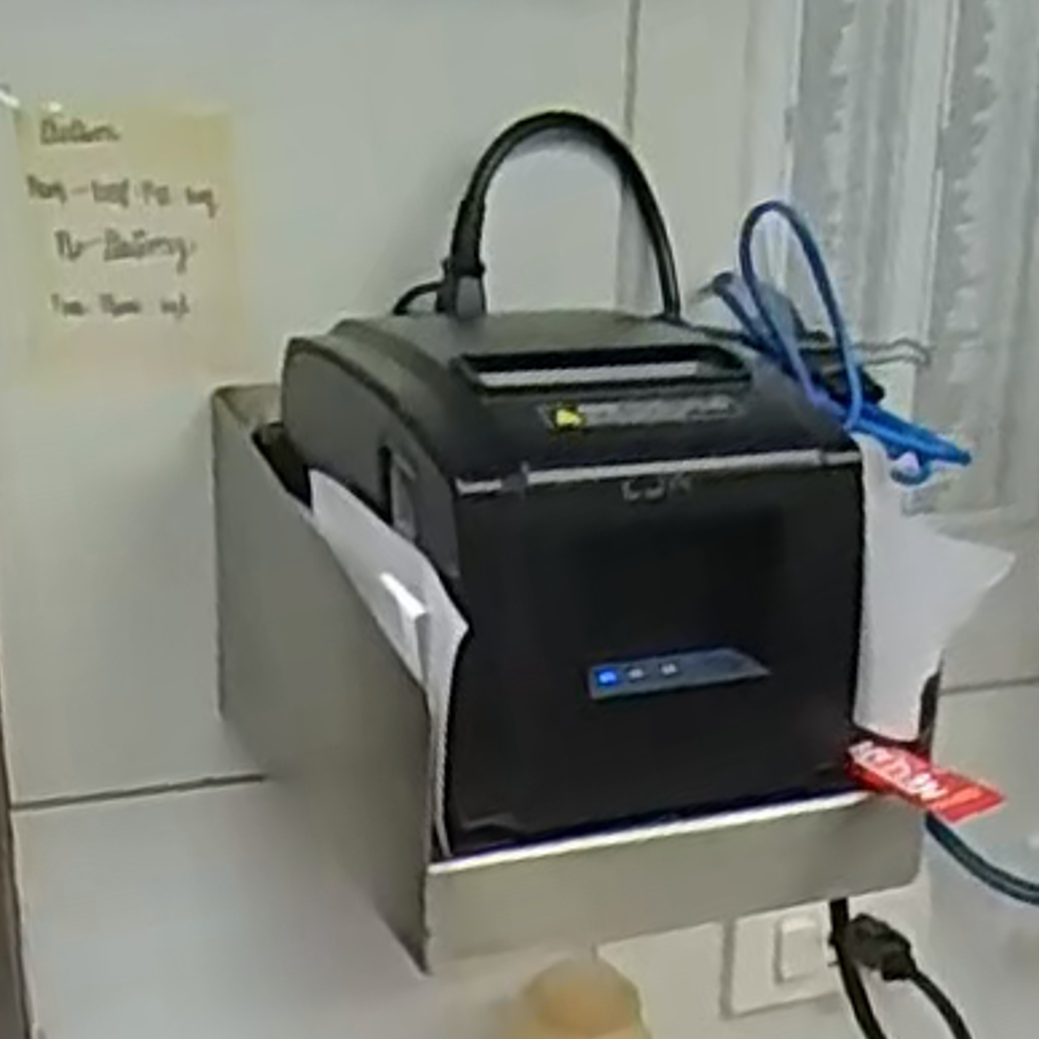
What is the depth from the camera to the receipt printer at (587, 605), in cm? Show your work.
Opposite edges: (288, 449), (859, 449)
Real span parallel to the image plane ≈ 19.5 cm
Span in the image = 859 - 288 = 571 px
Focal length ≈ 1730 px
Distance = focal length · real span / span in the image = 1730 · 19.5 / 571 = 59.1 cm
